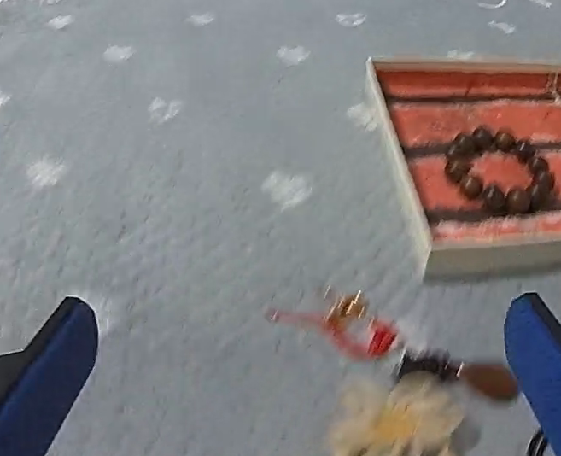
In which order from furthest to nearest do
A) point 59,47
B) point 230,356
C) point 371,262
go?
point 59,47 > point 371,262 > point 230,356

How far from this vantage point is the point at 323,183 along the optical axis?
1.342 ft

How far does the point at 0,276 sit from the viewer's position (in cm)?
33.5

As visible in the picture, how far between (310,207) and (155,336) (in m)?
0.150

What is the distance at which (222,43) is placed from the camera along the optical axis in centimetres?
57.5

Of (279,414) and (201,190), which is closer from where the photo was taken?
(279,414)

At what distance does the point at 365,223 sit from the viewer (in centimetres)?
37.9

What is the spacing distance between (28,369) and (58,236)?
30.0 centimetres

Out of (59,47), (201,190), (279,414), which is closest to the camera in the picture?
(279,414)

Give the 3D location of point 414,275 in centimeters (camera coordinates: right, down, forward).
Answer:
(8.9, 3.3, 34.5)

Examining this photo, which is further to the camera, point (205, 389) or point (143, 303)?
point (143, 303)

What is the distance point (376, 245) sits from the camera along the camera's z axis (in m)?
0.364

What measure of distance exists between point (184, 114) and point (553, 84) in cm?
38.5

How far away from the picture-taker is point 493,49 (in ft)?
1.862

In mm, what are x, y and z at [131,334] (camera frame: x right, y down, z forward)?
(-91, 67, 311)

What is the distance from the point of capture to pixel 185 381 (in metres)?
0.291

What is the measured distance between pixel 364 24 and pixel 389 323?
430mm

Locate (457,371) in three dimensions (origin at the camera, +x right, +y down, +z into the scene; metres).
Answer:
(0.102, 0.086, 0.290)

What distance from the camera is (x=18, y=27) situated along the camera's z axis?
0.631 meters

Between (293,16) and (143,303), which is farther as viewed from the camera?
(293,16)

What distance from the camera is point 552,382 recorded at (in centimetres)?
9.3

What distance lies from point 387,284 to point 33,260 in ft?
0.803
